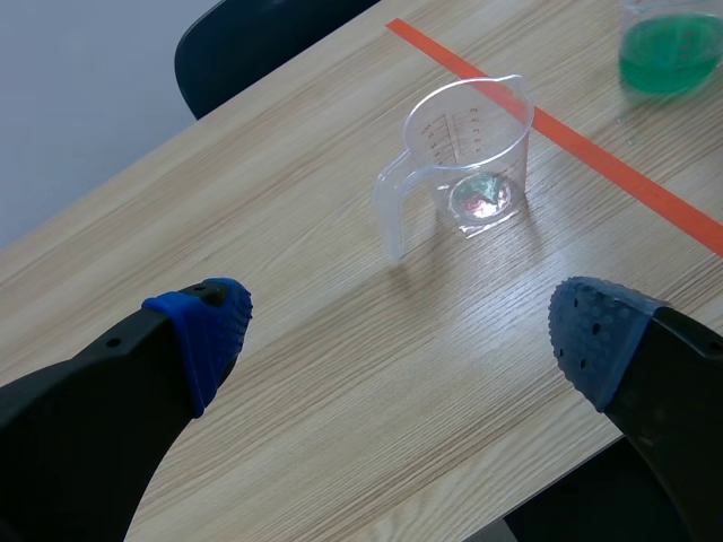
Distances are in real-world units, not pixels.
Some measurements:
Going straight from the point at (109, 51) to the point at (374, 175) covers 67 cm.
Of the point at (109, 51) and the point at (511, 41), nearest the camera position is the point at (511, 41).
Looking at the point at (565, 454) and the point at (440, 120), what sits nearer the lens is the point at (565, 454).
The point at (374, 175) has a depth from the camera of 44 cm.
